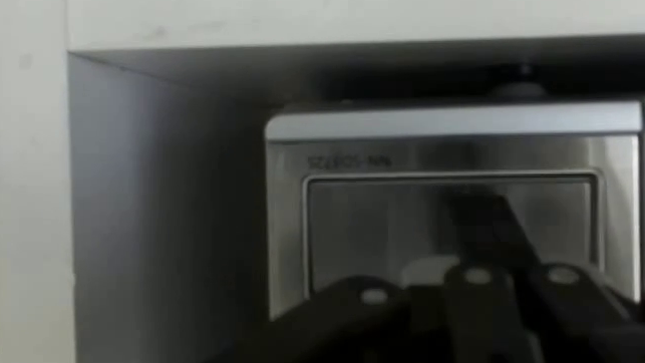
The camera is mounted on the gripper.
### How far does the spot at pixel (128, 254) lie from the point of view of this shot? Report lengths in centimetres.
21.1

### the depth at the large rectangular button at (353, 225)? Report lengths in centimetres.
17.2

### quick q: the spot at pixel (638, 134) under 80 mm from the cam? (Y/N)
N

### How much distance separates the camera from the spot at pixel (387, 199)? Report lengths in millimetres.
171

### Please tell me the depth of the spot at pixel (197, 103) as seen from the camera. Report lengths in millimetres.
292

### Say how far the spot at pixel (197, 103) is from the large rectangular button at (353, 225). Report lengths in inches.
5.5

